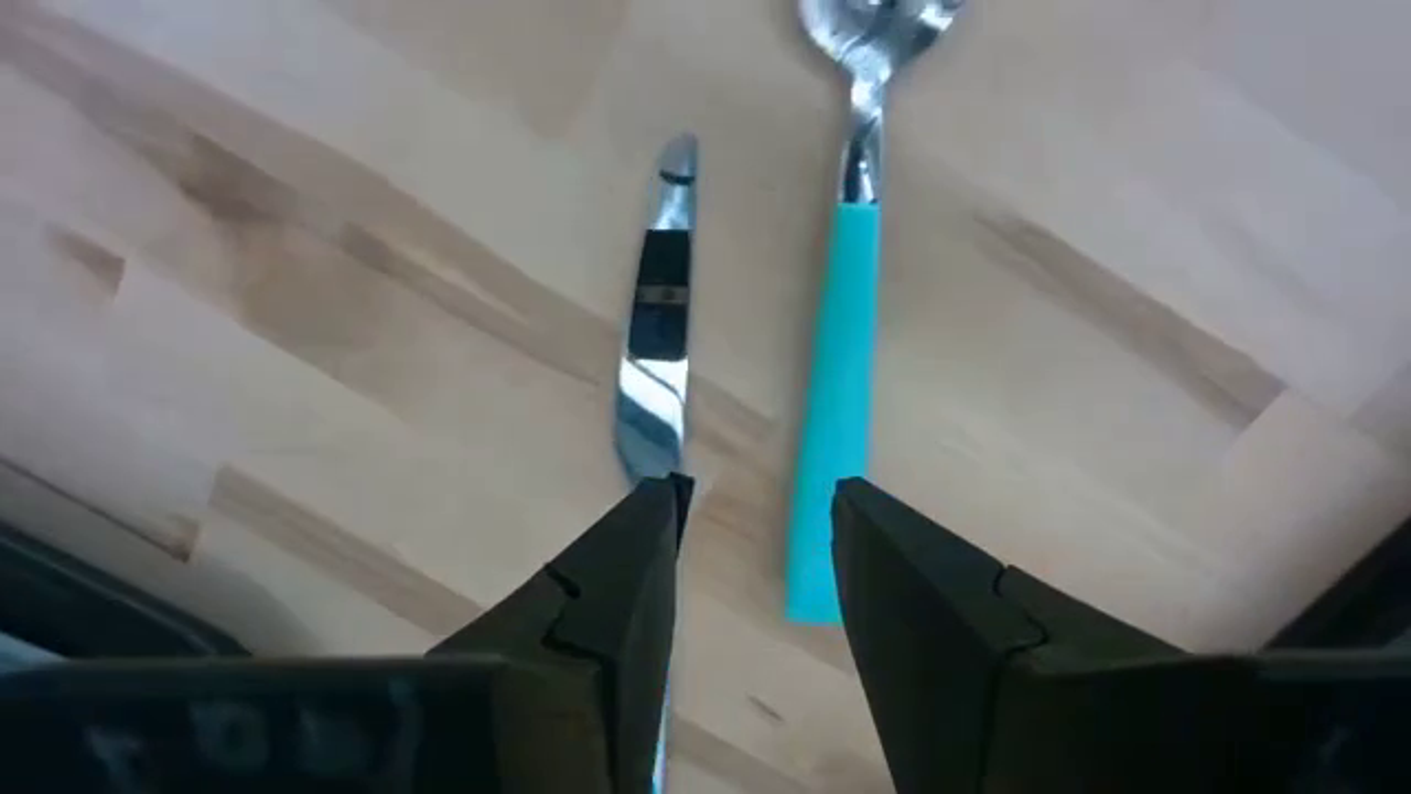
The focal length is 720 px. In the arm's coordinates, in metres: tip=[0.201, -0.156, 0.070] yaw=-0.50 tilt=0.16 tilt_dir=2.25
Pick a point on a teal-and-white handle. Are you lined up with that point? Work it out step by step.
Teal-and-white handle: at (845, 342)
Spot straight below the gripper: (790, 375)
Error right in the image ≈ 0.013 m
Error up in the image ≈ 0.011 m
Image right, in the arm's axes = (cos(yaw), sin(yaw)) = (cos(-0.50), sin(-0.50)) = (0.878, -0.479)
Image up, in the arm's axes = (-sin(yaw), cos(yaw)) = (0.479, 0.878)
Move = error right · image right + error up · image up = 0.013 · (0.878, -0.479) + 0.011 · (0.479, 0.878) = (0.017, 0.003) m
Goal = tip + move = (0.201, -0.156) + (0.017, 0.003) = (0.218, -0.153) m
Distance to move = √(0.017² + 0.003²) = 0.017 m
Lined up (within 0.02 m)? 0.017 < 0.02, so yes
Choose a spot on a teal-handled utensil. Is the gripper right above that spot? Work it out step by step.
Teal-handled utensil: at (869, 34)
Spot straight below the gripper: (790, 375)
Error right in the image ≈ 0.015 m
Error up in the image ≈ 0.080 m
Image right, in the arm's axes = (cos(yaw), sin(yaw)) = (cos(-0.50), sin(-0.50)) = (0.878, -0.479)
Image up, in the arm's axes = (-sin(yaw), cos(yaw)) = (0.479, 0.878)
Move = error right · image right + error up · image up = 0.015 · (0.878, -0.479) + 0.080 · (0.479, 0.878) = (0.051, 0.063) m
Goal = tip + move = (0.201, -0.156) + (0.051, 0.063) = (0.252, -0.093) m
Distance to move = √(0.051² + 0.063²) = 0.081 m
Lined up (within 0.02 m)? 0.081 ≥ 0.02, so no
